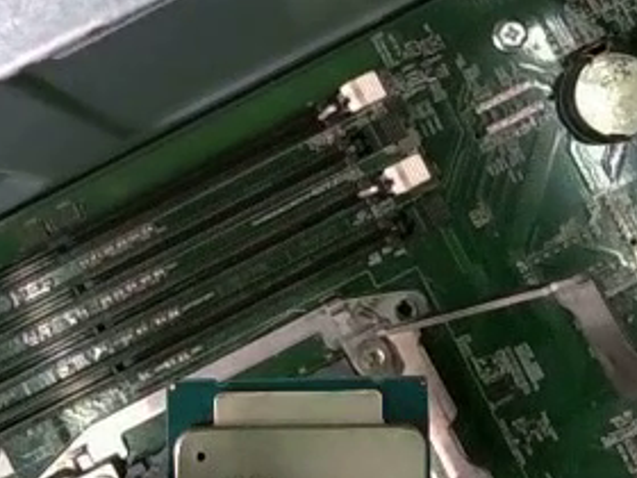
Along the viewing direction, how far away is the surface at (x=610, y=476)? No need to be exact. The surface at (x=610, y=476) sits about 9 inches away.
Could you tell me how far apart the surface at (x=349, y=217) and the surface at (x=610, y=476) really are? No need to be exact. Best guess: 3 inches.
how far away is the surface at (x=226, y=233) from the round coin battery seen at (x=606, y=94)
No need to be exact. It's about 4 inches.
How much farther than the surface at (x=155, y=71) is the surface at (x=513, y=35) from the camera? No need to be exact. Roughly 3 inches farther from the camera.
